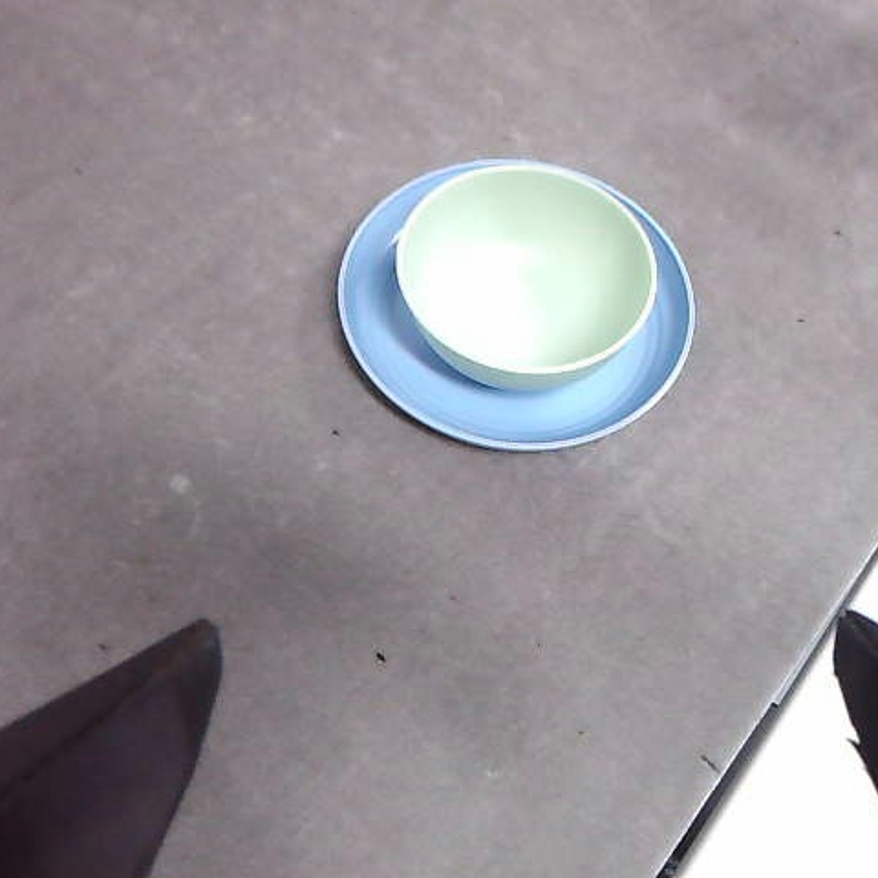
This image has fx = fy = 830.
Q1. Measure the gap from the fingertips to the bowl seen at (529,273). Give it in inches.
A1. approximately 15.5 inches

